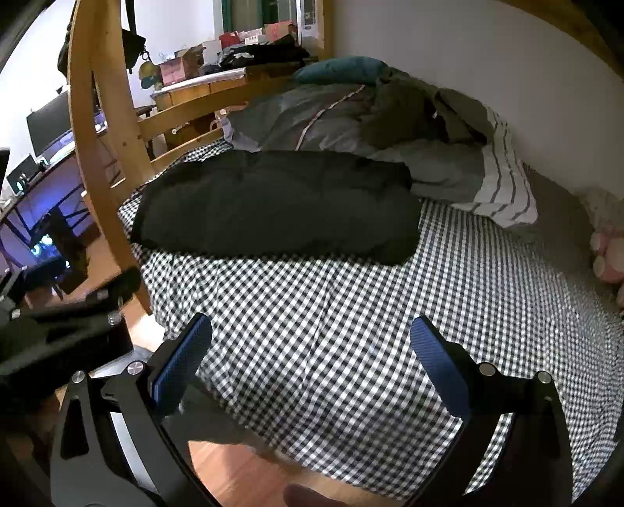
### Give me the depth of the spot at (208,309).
13.5 in.

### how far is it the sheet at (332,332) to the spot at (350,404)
4.0 in.

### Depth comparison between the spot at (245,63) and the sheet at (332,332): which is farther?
The spot at (245,63).

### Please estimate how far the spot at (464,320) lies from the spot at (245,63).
51.6 in.

